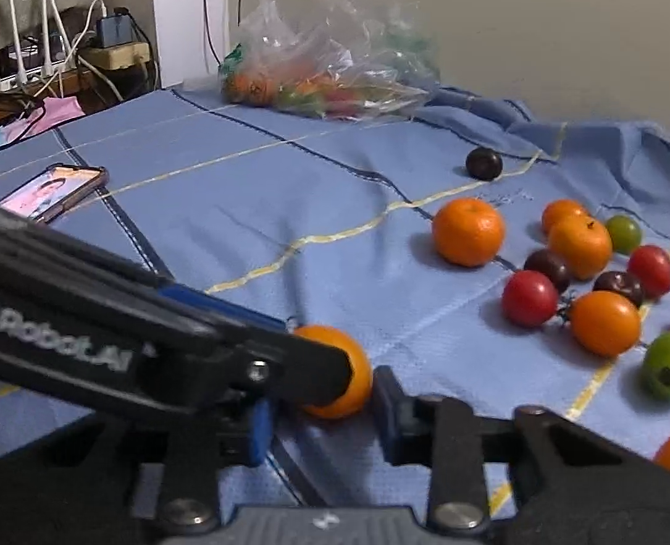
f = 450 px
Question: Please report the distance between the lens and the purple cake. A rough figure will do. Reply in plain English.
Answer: There isn't a purple cake in this view.

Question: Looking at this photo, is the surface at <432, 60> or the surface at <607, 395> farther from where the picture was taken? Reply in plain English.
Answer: The surface at <432, 60> is farther.

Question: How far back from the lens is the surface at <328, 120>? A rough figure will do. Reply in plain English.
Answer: About 455 mm.

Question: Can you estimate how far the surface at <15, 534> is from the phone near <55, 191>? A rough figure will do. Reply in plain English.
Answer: About 322 mm, straight-line.

